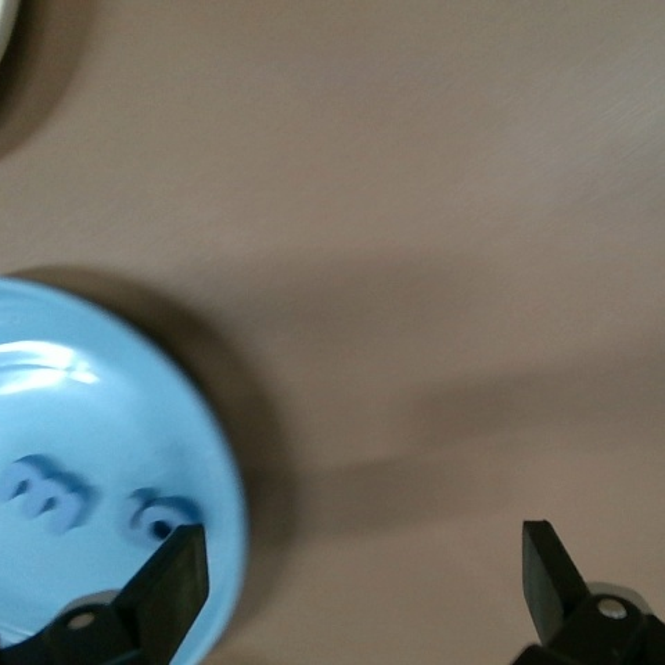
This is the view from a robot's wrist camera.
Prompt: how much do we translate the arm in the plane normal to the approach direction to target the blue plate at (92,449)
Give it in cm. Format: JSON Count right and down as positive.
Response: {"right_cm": -12.4, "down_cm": -0.2}

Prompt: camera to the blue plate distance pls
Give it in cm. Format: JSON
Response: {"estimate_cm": 23.2}

